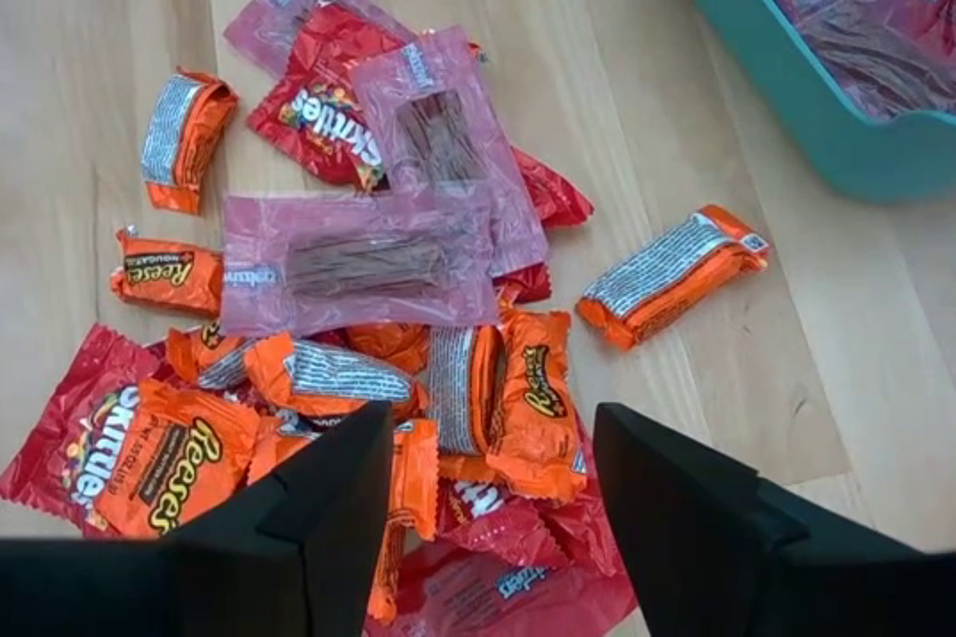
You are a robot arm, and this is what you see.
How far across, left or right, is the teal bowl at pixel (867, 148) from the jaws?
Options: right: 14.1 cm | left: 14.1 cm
right: 14.1 cm
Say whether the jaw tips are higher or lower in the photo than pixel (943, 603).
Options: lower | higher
higher
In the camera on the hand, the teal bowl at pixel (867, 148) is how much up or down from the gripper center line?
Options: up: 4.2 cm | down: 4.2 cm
up: 4.2 cm
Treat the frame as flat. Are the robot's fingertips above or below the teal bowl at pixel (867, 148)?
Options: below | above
below
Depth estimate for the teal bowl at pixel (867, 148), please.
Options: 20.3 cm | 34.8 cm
20.3 cm
